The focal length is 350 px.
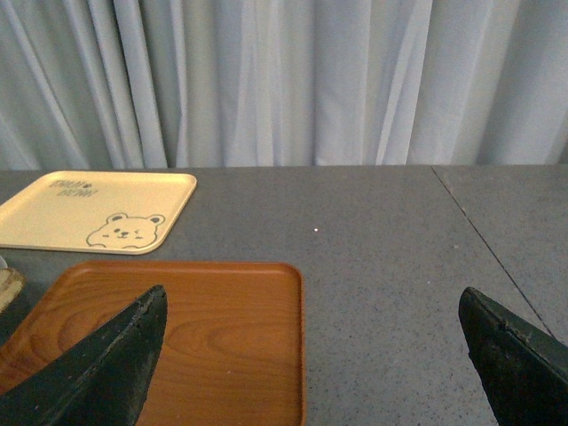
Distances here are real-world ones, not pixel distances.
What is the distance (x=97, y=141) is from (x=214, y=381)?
1.889 feet

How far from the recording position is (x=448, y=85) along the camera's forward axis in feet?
1.972

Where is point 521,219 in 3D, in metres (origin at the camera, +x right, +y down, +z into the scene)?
(0.370, 0.004, 0.547)

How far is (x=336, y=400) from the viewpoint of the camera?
315 millimetres

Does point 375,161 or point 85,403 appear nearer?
point 85,403

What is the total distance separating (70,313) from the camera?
15.82 inches

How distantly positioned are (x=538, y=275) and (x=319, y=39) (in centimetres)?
47.2

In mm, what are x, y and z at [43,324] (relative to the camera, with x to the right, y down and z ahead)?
(-268, 120, 390)

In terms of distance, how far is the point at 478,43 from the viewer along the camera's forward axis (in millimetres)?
556

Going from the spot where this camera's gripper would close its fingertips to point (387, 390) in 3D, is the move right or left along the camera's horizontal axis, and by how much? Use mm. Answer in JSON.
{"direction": "right", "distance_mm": 87}

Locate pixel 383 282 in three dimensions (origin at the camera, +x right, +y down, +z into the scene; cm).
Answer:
(12.3, 8.1, 43.6)

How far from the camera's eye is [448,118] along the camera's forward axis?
635 mm

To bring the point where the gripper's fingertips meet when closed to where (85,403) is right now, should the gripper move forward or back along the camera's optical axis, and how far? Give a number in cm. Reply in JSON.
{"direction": "back", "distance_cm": 3.5}

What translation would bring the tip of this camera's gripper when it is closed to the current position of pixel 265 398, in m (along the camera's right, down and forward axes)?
(-0.024, 0.140, 0.216)

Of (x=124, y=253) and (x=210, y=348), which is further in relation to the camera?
(x=124, y=253)

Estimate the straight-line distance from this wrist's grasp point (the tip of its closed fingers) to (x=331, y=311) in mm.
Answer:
315

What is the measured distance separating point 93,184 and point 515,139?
2.633ft

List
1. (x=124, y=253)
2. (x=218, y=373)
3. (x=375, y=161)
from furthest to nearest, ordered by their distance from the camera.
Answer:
(x=375, y=161) > (x=124, y=253) > (x=218, y=373)

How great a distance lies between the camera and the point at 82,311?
0.405m

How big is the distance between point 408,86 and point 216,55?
33.1cm

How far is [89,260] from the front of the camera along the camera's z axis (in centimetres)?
46.3

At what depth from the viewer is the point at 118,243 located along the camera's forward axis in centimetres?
51.2

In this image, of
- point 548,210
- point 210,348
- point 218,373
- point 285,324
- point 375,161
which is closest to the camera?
point 218,373

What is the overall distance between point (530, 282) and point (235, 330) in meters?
0.363

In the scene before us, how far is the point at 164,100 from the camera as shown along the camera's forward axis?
2.139 feet

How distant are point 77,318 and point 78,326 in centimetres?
1.3

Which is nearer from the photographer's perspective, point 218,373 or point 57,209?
point 218,373
